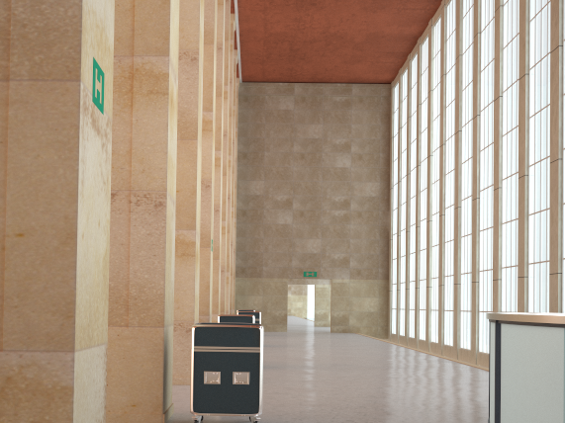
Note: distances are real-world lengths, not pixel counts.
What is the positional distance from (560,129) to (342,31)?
24.7 meters

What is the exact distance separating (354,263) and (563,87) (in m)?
34.1

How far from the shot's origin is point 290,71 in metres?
58.9

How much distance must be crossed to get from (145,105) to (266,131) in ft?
158

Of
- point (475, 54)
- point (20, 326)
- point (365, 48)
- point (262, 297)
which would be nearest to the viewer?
point (20, 326)

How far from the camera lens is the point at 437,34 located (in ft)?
154

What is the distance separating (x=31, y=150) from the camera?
6.64 meters

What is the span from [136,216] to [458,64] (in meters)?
30.8

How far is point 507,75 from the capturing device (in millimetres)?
33760

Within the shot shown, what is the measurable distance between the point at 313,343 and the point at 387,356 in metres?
10.3

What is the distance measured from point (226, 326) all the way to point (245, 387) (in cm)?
94

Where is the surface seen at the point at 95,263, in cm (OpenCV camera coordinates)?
(-158, 44, 733)

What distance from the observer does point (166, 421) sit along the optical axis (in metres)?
13.2

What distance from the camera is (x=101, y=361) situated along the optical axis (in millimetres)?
7631

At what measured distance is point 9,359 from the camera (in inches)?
255

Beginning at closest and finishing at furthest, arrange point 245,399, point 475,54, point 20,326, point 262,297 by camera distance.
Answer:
point 20,326, point 245,399, point 475,54, point 262,297

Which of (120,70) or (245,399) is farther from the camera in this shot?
(120,70)

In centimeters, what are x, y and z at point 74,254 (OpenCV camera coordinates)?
(-158, 33, 657)

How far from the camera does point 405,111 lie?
186ft

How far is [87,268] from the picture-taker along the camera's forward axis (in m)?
6.98

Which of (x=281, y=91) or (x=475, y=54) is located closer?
(x=475, y=54)

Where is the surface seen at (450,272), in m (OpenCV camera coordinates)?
(8.03, 2.93, 42.21)

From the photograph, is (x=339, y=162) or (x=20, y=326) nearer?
(x=20, y=326)
